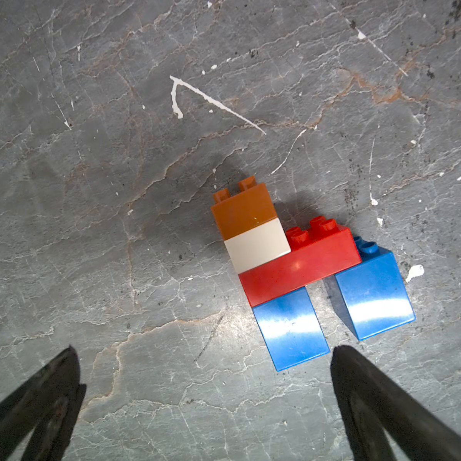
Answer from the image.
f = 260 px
Input: In the real world, how wide is the blue leg?
Output: Just about 3 cm.
Input: what is distance of the long red brick located at (299, 267) to the camera
Output: About 14 cm from the camera.
Input: What would you say the width of the white brick located at (258, 250) is?
Output: About 2 cm.
Input: How far is the brown brick located at (242, 209) to the blue leg located at (291, 330)?
Output: 7 cm
Input: How long is it, the white brick located at (258, 250)?
Output: Approximately 3 cm.
Input: Estimate depth: the brown brick located at (242, 209).
Output: The camera is 14 cm from the brown brick located at (242, 209).
